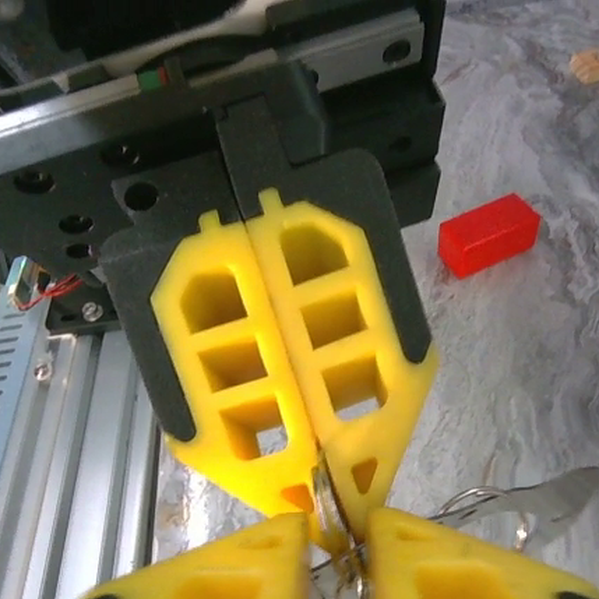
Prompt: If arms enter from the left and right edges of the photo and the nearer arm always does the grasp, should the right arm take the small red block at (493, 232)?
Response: yes

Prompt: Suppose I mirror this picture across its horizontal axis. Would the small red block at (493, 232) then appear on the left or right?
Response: right

